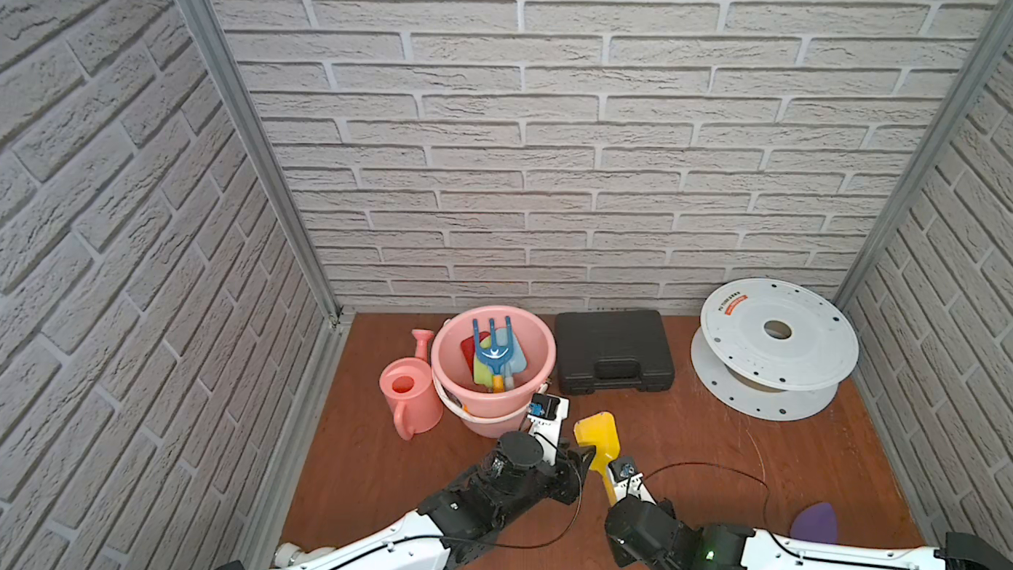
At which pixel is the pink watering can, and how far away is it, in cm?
(418, 406), 94.5 cm
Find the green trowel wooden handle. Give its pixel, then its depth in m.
(482, 373), 1.000 m
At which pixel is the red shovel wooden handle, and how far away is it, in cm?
(468, 354), 100.0 cm
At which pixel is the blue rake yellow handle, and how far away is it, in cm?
(496, 362), 99.1 cm
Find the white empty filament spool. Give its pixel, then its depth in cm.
(777, 350), 103.8 cm
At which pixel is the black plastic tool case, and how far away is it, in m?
(631, 349), 1.099 m
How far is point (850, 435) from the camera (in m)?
1.03
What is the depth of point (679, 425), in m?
1.04
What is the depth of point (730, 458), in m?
1.00
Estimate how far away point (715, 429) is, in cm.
103.7
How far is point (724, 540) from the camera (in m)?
0.60
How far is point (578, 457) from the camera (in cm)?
71.1
